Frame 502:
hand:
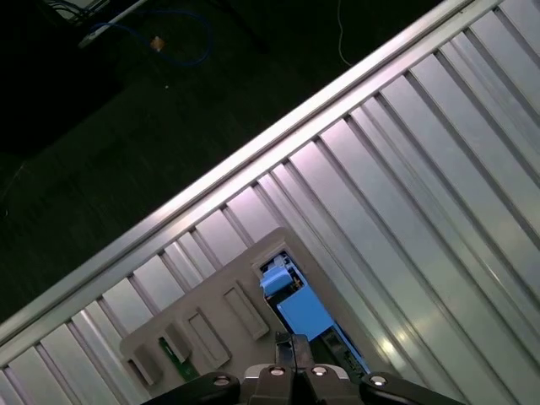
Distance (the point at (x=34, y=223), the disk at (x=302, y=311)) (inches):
50.5
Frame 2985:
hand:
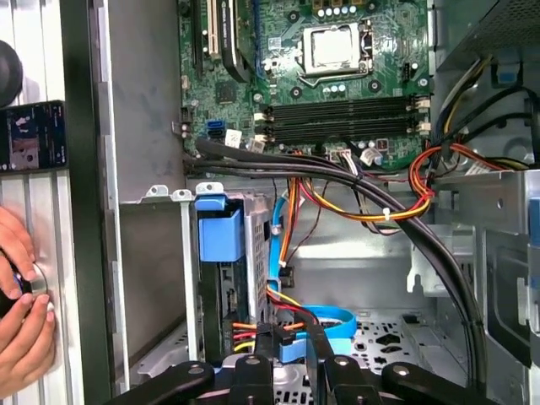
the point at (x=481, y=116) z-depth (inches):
12.2
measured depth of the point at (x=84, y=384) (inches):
7.9
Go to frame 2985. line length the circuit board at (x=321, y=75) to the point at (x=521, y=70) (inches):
7.2
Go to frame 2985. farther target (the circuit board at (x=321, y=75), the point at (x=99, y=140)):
circuit board at (x=321, y=75)
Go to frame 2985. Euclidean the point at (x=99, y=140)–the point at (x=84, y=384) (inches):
5.9
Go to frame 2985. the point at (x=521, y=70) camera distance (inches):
12.0
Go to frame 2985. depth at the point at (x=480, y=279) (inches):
8.7
